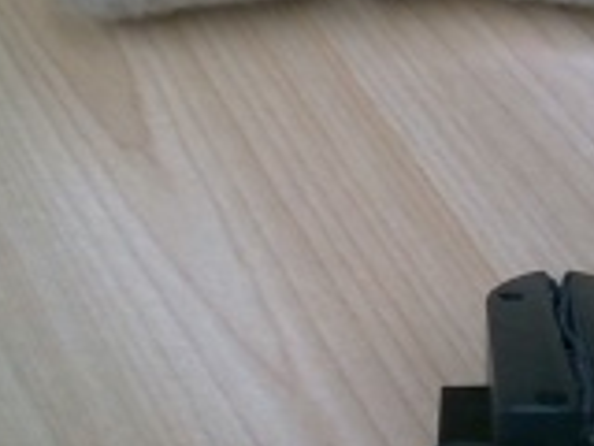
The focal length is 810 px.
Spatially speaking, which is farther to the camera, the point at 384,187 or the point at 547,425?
the point at 384,187

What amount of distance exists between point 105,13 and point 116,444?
79mm

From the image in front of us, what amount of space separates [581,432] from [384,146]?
0.081 meters

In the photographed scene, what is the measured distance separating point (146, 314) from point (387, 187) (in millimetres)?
47

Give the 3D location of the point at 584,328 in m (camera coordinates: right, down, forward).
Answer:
(0.031, 0.011, 0.083)

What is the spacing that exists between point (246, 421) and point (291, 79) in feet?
0.204

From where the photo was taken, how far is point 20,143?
0.554ft

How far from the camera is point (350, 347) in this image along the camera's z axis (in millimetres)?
133

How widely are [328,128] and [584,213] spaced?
0.048m

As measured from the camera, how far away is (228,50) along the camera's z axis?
0.161 m

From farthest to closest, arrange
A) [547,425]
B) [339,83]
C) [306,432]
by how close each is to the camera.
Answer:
[339,83], [306,432], [547,425]

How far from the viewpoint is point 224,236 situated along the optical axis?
14.8cm

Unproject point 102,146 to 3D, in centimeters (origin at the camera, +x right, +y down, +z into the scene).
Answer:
(-3.4, -1.4, 16.3)

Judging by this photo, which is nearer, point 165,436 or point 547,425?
point 547,425

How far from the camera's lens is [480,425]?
0.080 meters

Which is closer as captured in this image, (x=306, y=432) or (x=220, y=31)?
(x=306, y=432)

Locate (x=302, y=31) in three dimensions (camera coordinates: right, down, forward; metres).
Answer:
(0.002, -0.035, 0.157)

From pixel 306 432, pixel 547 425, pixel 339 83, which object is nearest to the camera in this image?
pixel 547 425

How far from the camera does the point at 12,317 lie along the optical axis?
0.512 ft

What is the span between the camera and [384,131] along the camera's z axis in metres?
0.145

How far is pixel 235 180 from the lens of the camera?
0.151 meters

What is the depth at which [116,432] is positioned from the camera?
142mm

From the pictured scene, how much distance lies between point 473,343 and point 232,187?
0.052 metres
